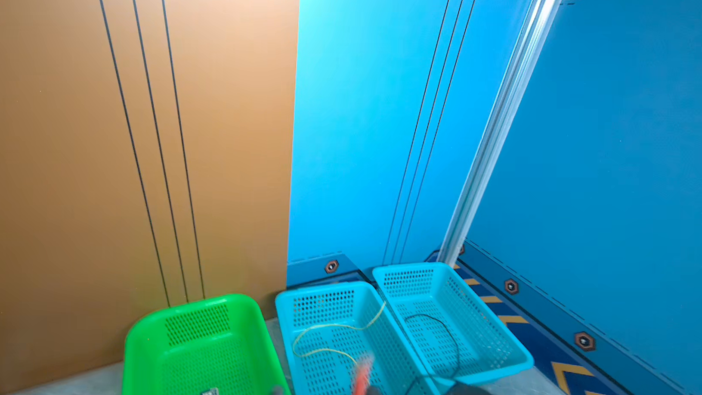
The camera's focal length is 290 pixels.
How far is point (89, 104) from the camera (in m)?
0.421
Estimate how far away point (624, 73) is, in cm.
57.8
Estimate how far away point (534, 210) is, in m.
0.765
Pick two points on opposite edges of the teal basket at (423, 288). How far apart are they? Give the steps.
Physical size ≈ 36.5 cm
Opposite edges: (392, 265), (495, 380)
Size in the image = √((495 - 392)² + (380 - 265)²) = 154 px
